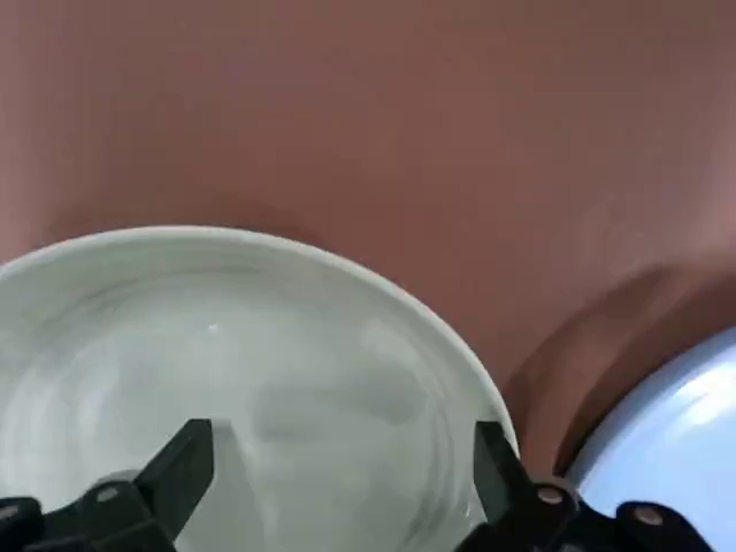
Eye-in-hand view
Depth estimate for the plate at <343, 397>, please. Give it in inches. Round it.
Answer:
6 in.
